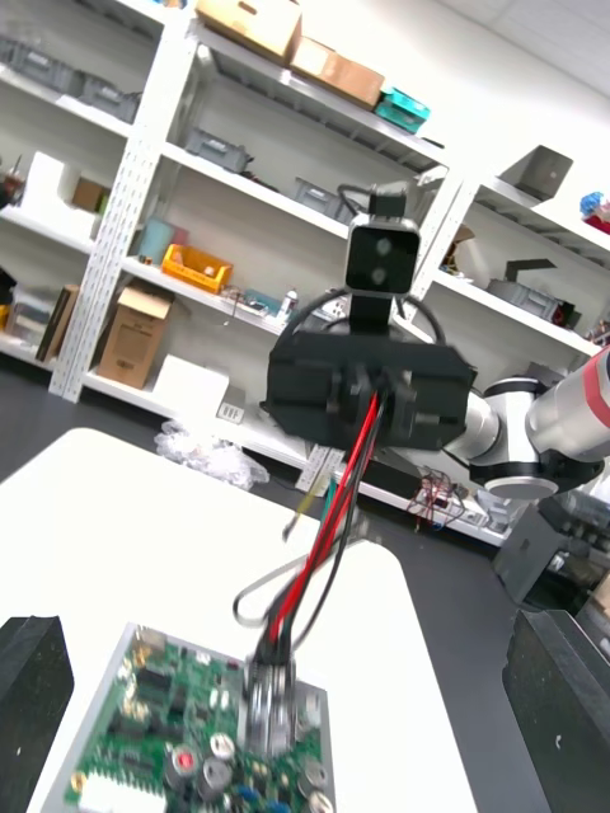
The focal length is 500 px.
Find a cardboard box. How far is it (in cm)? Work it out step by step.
Location: (140, 320)
Endpoints: (122, 381), (150, 287)
Span in pixels = √((150 − 122)² + (381 − 287)²) = 98 px
Real span ≈ 51.3 cm
Depth = focal length × real span / span in pixels = 500 × 51.3 / 98 = 261.7 cm
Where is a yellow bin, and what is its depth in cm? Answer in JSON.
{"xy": [187, 263], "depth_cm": 260.0}
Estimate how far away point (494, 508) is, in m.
3.04
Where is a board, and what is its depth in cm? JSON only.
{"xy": [153, 727], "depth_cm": 36.0}
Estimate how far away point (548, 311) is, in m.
2.69
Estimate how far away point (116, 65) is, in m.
2.41
